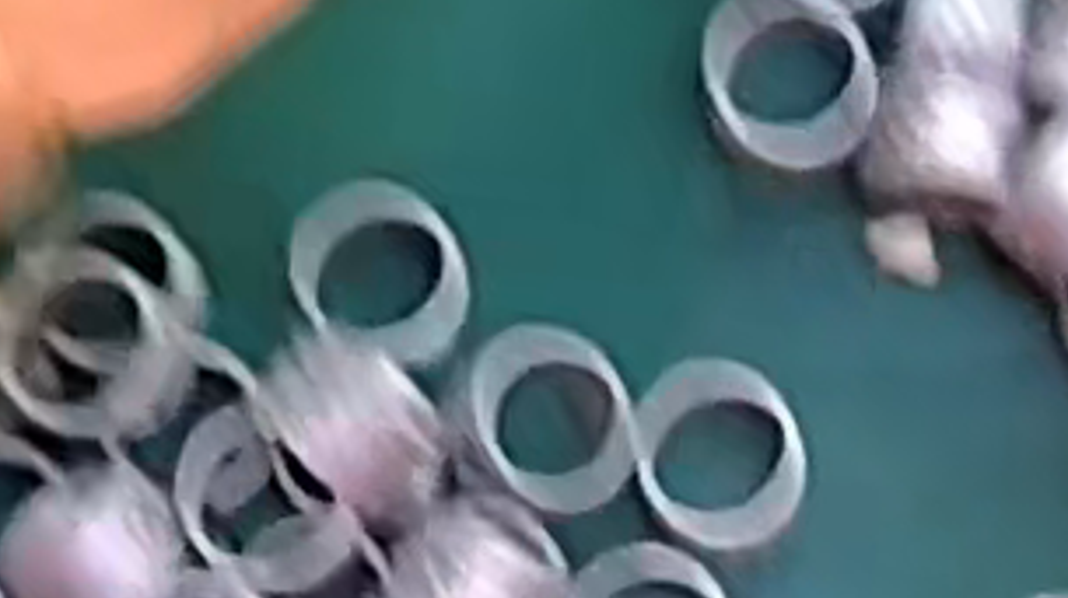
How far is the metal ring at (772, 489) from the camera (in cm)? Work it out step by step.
Opposite edges: (720, 358), (720, 556)
Actual size ≈ 3.3 cm
Size in pixels = 556 − 358 = 198 px
Focal length ≈ 2230 px
Distance from the camera = focal length × actual size / size in pixels = 2230 × 3.3 / 198 = 37.2 cm
